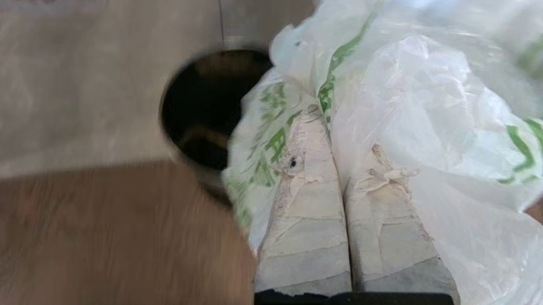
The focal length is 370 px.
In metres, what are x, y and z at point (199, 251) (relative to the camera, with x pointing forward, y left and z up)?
(0.735, 0.136, -0.191)

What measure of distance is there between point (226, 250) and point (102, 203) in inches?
10.35

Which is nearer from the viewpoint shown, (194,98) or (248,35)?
(194,98)

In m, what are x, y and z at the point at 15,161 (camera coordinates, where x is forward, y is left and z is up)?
(0.784, 0.510, -0.017)

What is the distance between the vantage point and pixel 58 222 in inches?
29.70

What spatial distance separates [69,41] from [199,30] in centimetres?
28.7

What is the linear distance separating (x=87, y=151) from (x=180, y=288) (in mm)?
335

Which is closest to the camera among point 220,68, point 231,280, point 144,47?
point 220,68

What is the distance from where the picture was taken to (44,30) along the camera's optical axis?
2.826 feet

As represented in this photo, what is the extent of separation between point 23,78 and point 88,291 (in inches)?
18.59

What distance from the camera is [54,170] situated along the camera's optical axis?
30.68 inches

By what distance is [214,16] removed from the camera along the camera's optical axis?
0.867m

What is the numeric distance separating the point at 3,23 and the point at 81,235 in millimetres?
517

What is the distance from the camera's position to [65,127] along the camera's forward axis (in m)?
0.802

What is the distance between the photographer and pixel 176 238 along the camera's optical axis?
74.2 centimetres

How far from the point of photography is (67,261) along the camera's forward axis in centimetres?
73.6

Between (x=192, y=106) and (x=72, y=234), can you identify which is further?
(x=72, y=234)

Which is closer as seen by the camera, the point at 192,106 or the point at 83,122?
the point at 192,106

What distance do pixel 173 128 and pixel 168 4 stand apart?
492 mm

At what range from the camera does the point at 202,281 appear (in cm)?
72.1

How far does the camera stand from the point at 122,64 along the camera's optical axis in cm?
83.9

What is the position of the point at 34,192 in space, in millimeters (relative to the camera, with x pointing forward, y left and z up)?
(769, 464, -78)

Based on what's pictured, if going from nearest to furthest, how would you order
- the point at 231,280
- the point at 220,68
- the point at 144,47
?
the point at 220,68 < the point at 231,280 < the point at 144,47
